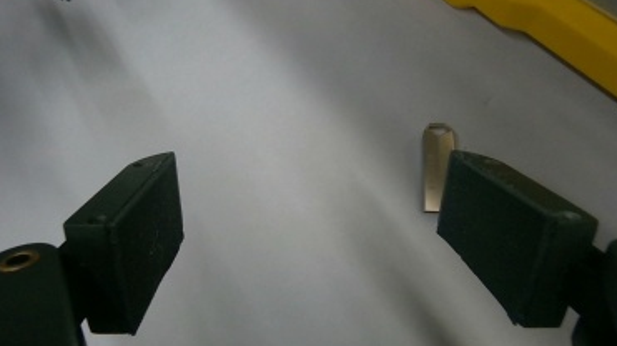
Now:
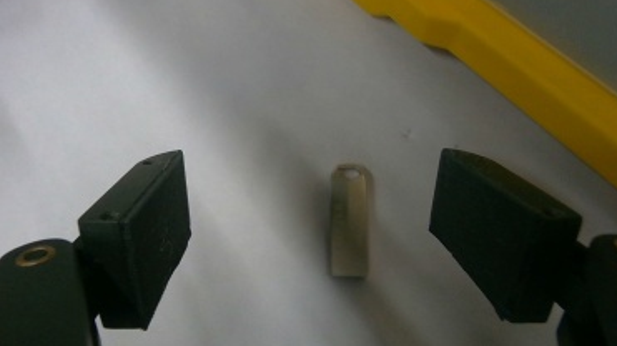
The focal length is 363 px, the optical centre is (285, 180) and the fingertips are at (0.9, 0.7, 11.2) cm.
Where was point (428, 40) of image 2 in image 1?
[508, 24]
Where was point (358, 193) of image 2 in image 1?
[447, 146]
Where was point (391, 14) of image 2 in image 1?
[475, 3]
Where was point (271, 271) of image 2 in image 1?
[370, 209]
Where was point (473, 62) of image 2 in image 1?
[548, 41]
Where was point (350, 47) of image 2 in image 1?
[436, 33]
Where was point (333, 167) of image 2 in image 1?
[424, 126]
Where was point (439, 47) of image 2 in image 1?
[518, 30]
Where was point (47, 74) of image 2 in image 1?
[173, 52]
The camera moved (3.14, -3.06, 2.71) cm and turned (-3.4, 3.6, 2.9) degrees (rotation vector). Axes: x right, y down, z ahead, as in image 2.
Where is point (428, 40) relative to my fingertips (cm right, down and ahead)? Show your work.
Match in image 1: (508, 24)
Lens distortion: small
With the camera's turn undone = (508, 24) rotated by (3.4, -3.6, -2.9) degrees = (475, -7)
Parallax in x = 475 - 428 = 47 px
Pixels from centre = 475 - 285 = 190 px
Depth = (focal length · move right - pixels from centre · move ahead) / parallax = (363 · 3.14 - 190 · 2.71) / 47 = (1139.82 - 514.9) / 47 = 624.92 / 47 = 13.3 cm
Right of the camera = (x - centre x) · depth / focal length = (428 - 285) · 13.3 / 363 = 5.2 cm
Down from the camera = (y - centre y) · depth / focal length = (40 - 180) · 13.3 / 363 = -5.1 cm
Offset = (right, down, depth) - fingertips = (5.2, -5.1, 13.3) - (0.9, 0.7, 11.2) = (4.3, -5.8, 2.1) cm
If I closed now, would that point be between the fingertips? no
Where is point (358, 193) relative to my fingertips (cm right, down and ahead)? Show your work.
Match in image 1: (447, 146)
Lens distortion: small
With the camera's turn undone = (447, 146) rotated by (3.4, -3.6, -2.9) degrees = (419, 118)
Parallax in y = 118 - 193 = -75 px
Pixels from centre = 118 - 180 = -62 px
Depth = (focal length · move down - pixels from centre · move ahead) / parallax = (363 · (-3.06) - (-62) · 2.71) / (-75) = (-1110.78 - (-168.02)) / (-75) = -942.76 / (-75) = 12.6 cm
Right of the camera = (x - centre x) · depth / focal length = (358 - 285) · 12.6 / 363 = 2.5 cm
Down from the camera = (y - centre y) · depth / focal length = (193 - 180) · 12.6 / 363 = 0.5 cm
Offset = (right, down, depth) - fingertips = (2.5, 0.5, 12.6) - (0.9, 0.7, 11.2) = (1.6, -0.2, 1.4) cm
If I closed now, would that point be between the fingertips? maybe
